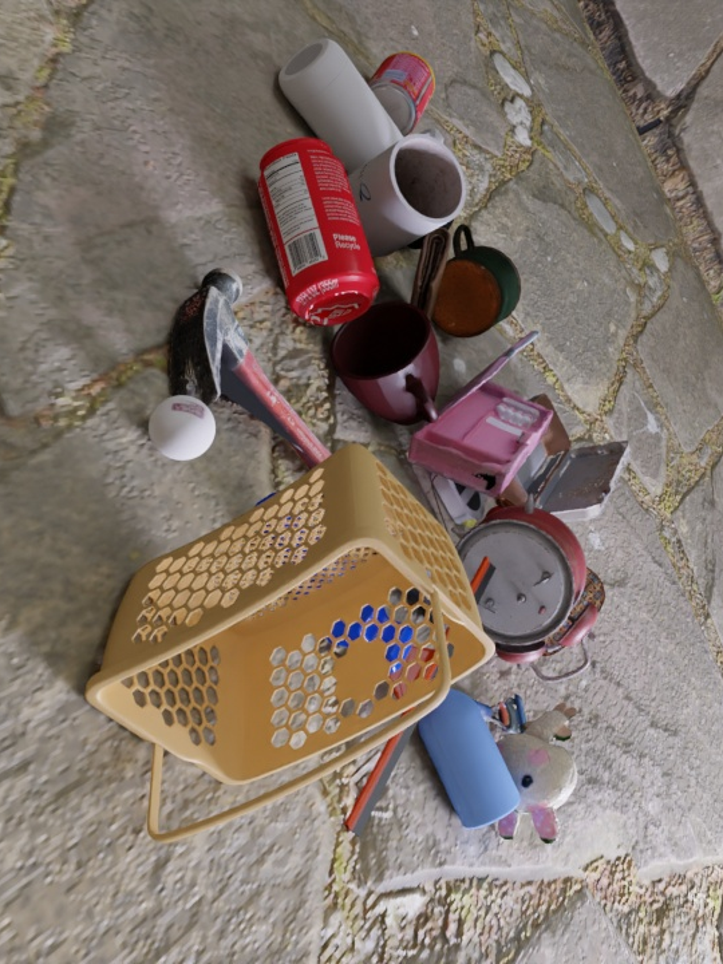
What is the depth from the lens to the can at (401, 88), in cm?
133.6
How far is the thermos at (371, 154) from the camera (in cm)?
122.0
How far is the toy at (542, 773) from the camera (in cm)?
94.5
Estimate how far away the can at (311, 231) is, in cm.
100.5
